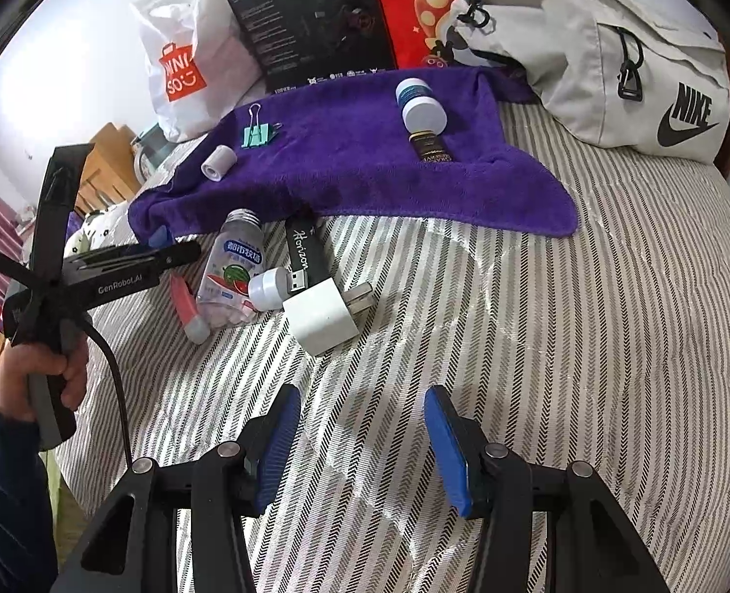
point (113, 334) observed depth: 22.2 centimeters.
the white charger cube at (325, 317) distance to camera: 13.7 centimeters.
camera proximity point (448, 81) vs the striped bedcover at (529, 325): The striped bedcover at (529, 325).
